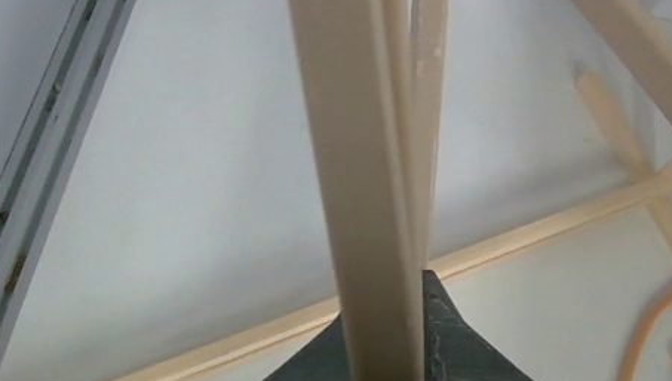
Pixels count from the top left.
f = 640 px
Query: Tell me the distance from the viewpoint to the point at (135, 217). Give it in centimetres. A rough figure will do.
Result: 54 centimetres.
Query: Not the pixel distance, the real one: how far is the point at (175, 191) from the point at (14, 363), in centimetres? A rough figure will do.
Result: 17 centimetres.
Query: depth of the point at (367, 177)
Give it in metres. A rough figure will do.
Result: 0.07 metres.
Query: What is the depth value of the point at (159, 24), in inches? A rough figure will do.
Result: 25 inches.
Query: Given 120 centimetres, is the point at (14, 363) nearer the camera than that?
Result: Yes.
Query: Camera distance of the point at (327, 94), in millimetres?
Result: 62 millimetres.
